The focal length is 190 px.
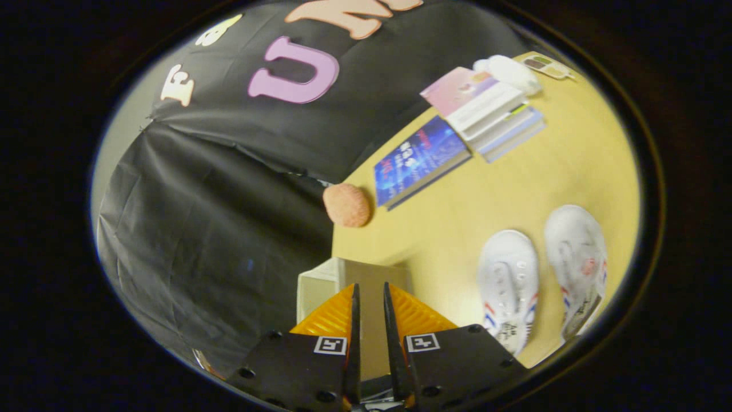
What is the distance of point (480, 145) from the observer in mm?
274

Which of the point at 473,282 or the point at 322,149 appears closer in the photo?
the point at 473,282

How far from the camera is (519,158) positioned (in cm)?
23.9

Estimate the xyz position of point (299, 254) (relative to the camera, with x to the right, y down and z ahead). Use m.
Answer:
(-0.284, 0.191, 0.699)

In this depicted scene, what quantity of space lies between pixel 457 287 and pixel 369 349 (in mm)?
188

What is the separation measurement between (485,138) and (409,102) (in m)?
0.412

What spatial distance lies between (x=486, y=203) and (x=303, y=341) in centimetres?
33.1

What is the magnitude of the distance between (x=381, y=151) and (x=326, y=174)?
0.350 metres

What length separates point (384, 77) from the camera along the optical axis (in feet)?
1.462

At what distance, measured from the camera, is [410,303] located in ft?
0.346

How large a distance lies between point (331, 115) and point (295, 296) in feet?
2.617

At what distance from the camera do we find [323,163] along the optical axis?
2.664 feet

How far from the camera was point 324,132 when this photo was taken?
0.669 metres

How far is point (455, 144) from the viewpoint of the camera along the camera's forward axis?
0.332 metres

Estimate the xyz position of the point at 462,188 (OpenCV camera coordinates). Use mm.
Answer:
(179, -55, 332)

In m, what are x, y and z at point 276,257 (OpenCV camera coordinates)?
(-0.360, 0.196, 0.641)

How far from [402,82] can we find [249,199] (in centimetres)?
76.8

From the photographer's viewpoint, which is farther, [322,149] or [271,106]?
[322,149]

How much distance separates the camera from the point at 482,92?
0.228m

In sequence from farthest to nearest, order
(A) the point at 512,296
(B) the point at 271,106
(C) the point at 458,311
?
1. (B) the point at 271,106
2. (C) the point at 458,311
3. (A) the point at 512,296

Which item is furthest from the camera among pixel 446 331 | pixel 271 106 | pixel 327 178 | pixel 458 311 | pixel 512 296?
pixel 327 178

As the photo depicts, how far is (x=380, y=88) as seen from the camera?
49.2 cm

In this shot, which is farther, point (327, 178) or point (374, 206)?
point (327, 178)
